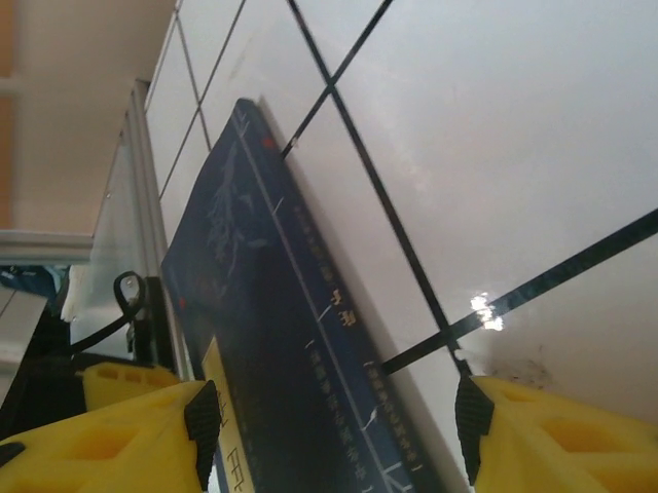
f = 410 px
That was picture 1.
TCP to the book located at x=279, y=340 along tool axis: 6 cm
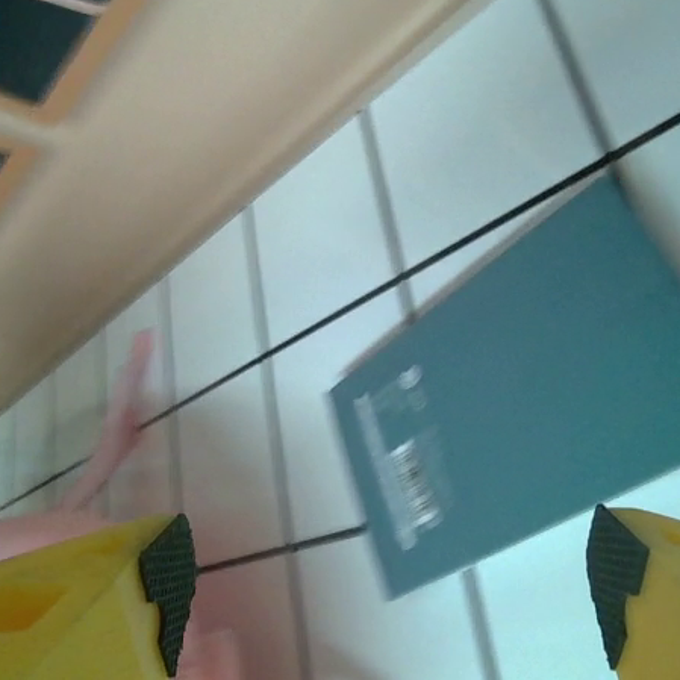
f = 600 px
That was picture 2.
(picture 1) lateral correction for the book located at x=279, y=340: left
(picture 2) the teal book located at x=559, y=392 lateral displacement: right: 6 cm
